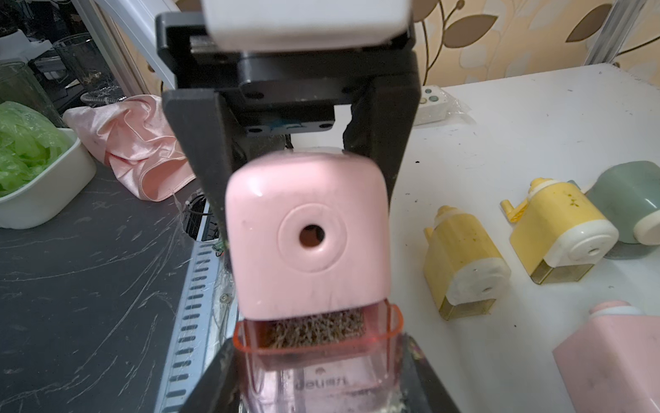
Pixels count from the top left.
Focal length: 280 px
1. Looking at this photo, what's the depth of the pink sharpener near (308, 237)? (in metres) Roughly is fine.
roughly 0.09 m
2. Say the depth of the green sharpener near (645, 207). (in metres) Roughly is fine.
roughly 0.28 m
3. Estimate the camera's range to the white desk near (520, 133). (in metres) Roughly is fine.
roughly 0.48 m
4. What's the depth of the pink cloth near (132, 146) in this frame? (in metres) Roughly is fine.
roughly 0.46 m
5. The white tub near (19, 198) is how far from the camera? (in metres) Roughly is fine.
roughly 0.37 m
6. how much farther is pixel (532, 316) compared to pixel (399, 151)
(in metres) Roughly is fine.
roughly 0.16 m
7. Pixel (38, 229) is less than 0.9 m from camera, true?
yes
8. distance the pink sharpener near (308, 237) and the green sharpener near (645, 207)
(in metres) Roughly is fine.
roughly 0.36 m
